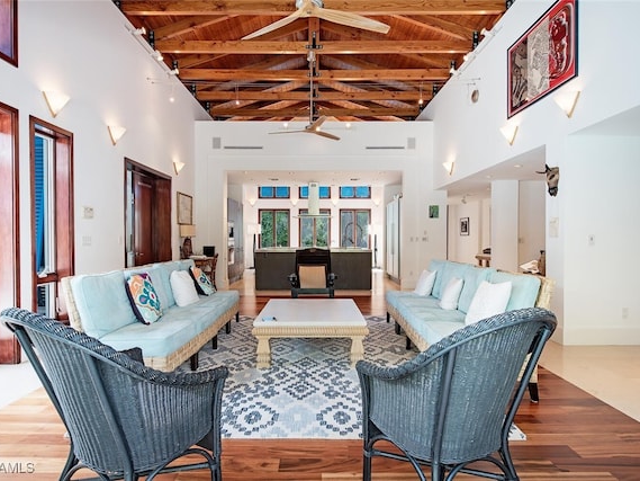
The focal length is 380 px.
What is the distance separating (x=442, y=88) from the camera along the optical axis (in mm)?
8015

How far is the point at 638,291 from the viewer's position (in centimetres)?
421

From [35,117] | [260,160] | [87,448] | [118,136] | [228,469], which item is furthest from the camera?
[260,160]

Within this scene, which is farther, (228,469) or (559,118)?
(559,118)

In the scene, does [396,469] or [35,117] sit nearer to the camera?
[396,469]

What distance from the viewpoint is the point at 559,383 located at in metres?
3.09

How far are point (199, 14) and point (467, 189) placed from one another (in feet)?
20.8

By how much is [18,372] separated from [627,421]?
4554mm

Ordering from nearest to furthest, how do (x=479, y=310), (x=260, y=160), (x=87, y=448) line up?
(x=87, y=448) < (x=479, y=310) < (x=260, y=160)

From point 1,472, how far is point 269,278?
251 inches

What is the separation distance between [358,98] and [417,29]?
7.24 ft

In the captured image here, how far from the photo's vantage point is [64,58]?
13.1 ft

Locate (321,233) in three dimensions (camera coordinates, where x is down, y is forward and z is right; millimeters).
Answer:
(-259, 14579, 37)

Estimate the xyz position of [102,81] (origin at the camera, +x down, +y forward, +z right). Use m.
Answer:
(-1.96, 4.73, -2.69)

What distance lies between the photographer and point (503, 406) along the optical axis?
1.51 meters

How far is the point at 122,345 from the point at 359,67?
23.7 ft

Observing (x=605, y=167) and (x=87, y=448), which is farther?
(x=605, y=167)

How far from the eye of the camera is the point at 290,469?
6.40 ft

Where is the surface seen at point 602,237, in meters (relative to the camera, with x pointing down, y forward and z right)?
(-0.04, 4.16, 3.03)

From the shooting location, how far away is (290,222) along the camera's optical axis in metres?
14.6

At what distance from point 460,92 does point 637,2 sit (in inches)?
157

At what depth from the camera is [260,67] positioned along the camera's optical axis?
7.92 metres

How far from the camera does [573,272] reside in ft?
13.6
